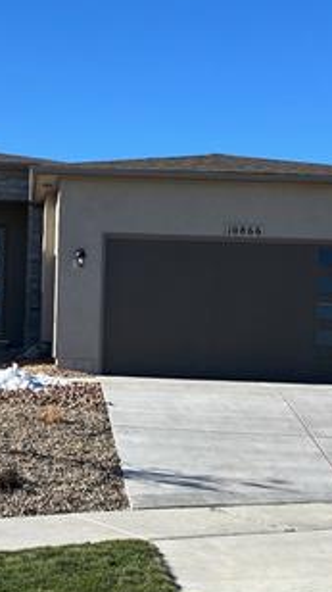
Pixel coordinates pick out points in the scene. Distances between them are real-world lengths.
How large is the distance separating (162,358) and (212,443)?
461 cm

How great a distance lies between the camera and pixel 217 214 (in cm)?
1784

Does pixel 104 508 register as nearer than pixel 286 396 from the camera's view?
Yes

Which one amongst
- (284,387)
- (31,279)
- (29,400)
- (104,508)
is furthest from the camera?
(31,279)

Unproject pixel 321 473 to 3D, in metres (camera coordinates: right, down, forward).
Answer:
(1.73, 1.99, 12.21)

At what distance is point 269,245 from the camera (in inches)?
704

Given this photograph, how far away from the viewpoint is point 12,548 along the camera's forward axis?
8.29 m

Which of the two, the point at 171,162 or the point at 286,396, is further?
the point at 171,162

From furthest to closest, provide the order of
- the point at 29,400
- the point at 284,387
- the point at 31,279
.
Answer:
1. the point at 31,279
2. the point at 284,387
3. the point at 29,400

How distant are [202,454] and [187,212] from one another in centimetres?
620

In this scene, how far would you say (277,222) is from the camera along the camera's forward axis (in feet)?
58.7

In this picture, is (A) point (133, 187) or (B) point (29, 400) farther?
(A) point (133, 187)

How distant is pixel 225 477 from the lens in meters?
11.7

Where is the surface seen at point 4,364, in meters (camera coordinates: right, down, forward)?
(-2.74, 1.16, 18.02)

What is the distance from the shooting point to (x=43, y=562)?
7.77 m

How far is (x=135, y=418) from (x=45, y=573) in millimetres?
6299

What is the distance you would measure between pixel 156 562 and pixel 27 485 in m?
2.86

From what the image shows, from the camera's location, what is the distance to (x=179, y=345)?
57.4ft

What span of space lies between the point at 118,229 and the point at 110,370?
230 cm

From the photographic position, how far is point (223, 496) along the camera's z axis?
1096 centimetres

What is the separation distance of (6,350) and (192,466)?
8588 millimetres

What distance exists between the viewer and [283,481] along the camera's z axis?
11.8 metres

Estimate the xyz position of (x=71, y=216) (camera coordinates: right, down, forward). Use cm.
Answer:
(-153, -130, 1740)
